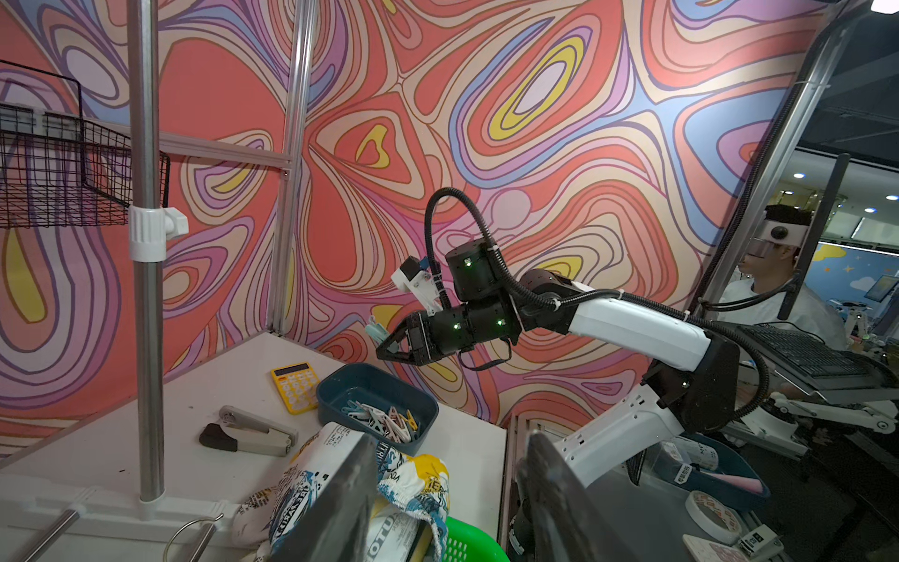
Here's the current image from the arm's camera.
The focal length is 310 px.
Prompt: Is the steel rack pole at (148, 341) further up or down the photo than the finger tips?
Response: Up

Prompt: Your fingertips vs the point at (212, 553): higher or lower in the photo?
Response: Higher

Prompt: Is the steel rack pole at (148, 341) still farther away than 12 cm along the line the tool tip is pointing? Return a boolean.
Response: True

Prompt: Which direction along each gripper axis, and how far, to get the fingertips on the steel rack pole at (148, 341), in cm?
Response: 33.1 cm left, then 12.6 cm down, then 21.4 cm forward

